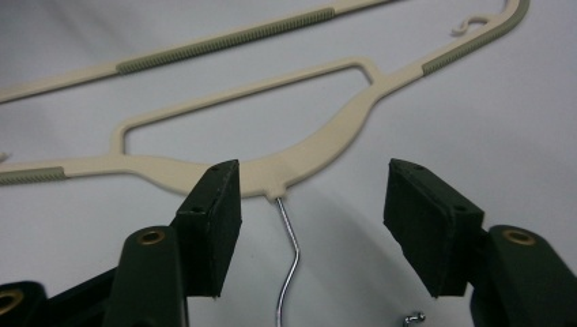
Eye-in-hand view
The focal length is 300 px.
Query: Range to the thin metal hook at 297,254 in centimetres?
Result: 12.1 cm
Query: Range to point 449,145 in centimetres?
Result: 14.4 cm
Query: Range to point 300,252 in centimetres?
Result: 12.2 cm
